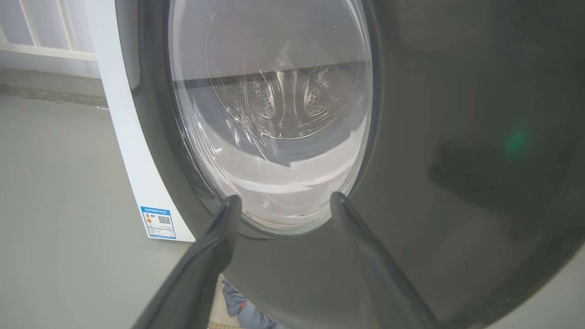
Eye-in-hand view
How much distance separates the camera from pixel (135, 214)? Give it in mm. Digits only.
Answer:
634
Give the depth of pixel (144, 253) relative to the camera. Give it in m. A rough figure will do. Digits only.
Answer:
0.55
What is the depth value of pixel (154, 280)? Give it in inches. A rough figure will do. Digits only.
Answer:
20
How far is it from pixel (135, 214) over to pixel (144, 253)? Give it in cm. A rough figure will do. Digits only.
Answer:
14
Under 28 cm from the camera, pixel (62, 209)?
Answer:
No.
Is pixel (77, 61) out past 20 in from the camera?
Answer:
Yes.
